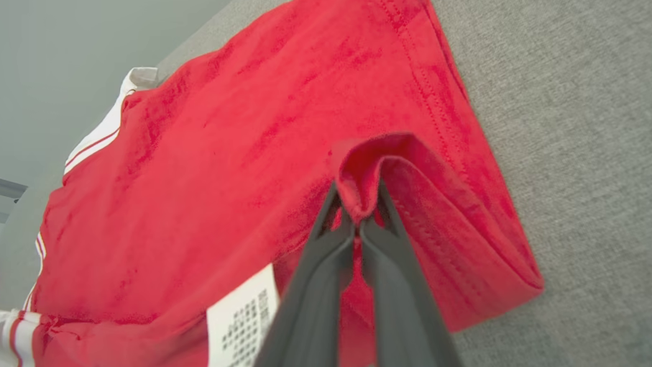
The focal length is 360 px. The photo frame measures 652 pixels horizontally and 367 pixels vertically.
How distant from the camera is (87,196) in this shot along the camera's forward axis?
0.329 metres

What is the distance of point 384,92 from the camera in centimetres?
17.3

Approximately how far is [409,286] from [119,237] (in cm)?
26.0

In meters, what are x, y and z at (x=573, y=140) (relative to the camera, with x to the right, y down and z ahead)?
(0.090, -0.015, 0.123)

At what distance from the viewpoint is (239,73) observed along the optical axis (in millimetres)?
251

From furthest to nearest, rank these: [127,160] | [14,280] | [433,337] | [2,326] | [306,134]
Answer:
[14,280]
[127,160]
[2,326]
[306,134]
[433,337]

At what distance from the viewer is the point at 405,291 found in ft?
0.218

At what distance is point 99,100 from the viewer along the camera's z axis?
78.8 cm

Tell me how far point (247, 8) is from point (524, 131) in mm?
271

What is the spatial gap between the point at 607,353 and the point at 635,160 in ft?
0.204

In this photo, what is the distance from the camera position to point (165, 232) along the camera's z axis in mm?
236

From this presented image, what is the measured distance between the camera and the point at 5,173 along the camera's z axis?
3.107 feet

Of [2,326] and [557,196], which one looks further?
[2,326]

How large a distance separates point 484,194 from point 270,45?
177 millimetres

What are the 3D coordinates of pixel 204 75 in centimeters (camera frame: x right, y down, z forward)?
(-9.3, -8.4, 27.4)

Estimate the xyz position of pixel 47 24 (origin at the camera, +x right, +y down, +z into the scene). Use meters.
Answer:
(-0.497, -0.283, 0.625)

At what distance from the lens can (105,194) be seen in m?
0.299

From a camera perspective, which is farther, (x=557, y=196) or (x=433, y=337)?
(x=557, y=196)

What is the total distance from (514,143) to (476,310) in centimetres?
6.4

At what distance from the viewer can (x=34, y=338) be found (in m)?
0.242

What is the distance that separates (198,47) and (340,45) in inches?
8.25

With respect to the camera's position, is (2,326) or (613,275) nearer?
(613,275)

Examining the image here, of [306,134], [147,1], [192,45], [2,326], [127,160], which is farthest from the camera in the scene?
[147,1]
